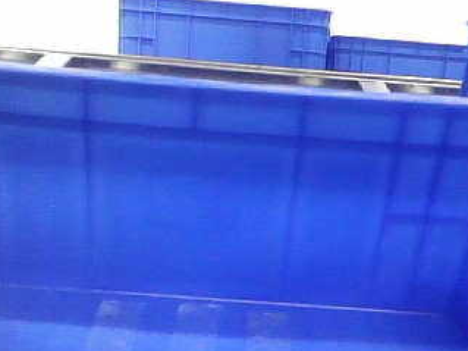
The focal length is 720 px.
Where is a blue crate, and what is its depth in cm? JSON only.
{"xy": [160, 27], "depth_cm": 113.8}
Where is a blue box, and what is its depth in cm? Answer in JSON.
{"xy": [440, 60], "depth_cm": 130.5}
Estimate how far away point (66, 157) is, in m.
0.449
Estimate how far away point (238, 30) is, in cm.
113.9
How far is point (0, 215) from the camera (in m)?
0.468
